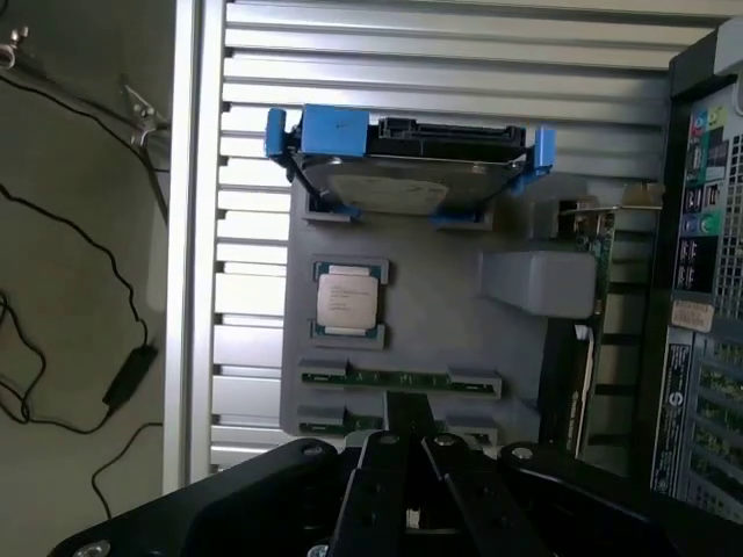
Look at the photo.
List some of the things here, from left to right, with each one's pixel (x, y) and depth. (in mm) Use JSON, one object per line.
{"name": "black cable adapter", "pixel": [139, 360], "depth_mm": 1231}
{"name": "metal clamp", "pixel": [148, 121], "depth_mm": 855}
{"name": "green expansion card", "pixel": [352, 422], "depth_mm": 339}
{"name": "green expansion card", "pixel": [383, 380], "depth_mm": 334}

